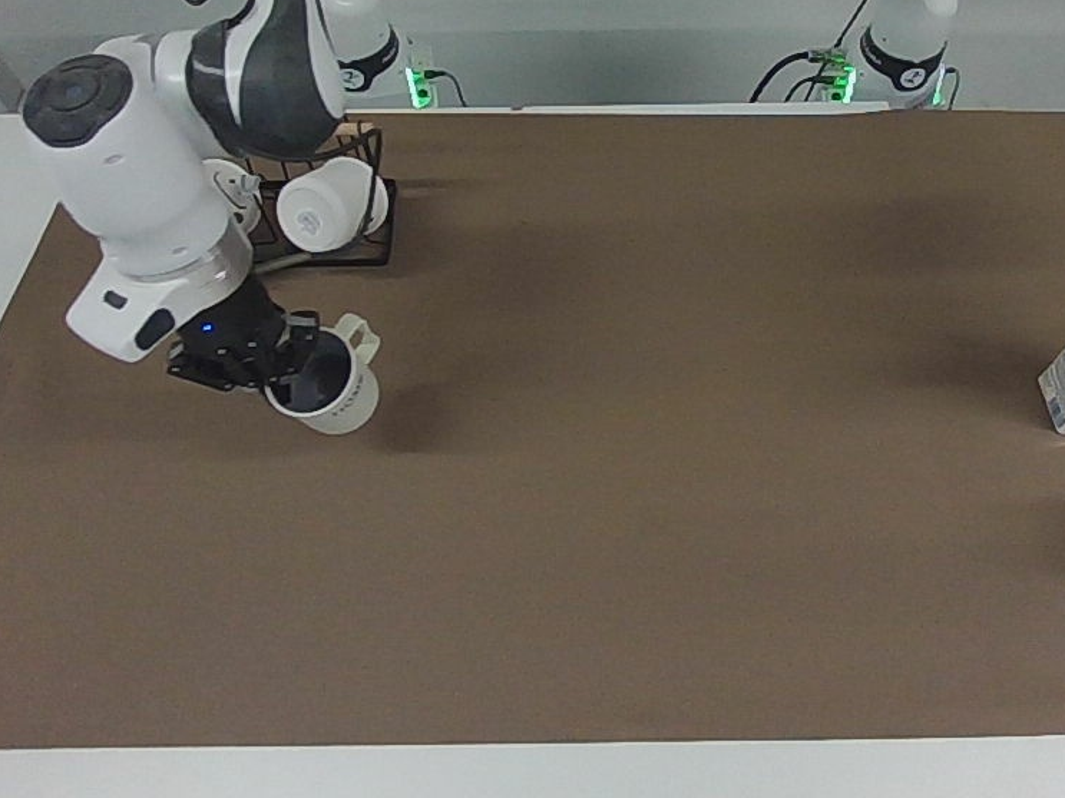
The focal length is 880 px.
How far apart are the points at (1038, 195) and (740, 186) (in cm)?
39.4
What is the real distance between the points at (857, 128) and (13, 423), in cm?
108.6
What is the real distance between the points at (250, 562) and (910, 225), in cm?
85.4
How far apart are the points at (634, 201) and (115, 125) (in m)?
0.689
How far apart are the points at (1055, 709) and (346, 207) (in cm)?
85.1
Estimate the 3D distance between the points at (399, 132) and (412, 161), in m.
0.057
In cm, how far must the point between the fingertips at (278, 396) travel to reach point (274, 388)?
3.0
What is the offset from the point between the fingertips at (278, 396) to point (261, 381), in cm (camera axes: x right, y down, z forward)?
-0.1, -1.7, -3.5
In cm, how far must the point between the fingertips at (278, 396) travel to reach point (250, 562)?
18.2
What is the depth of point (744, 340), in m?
1.029
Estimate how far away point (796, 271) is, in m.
1.087
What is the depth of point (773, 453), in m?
0.946
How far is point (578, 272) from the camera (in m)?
1.083
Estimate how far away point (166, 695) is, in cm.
79.4
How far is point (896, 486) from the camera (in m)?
0.926
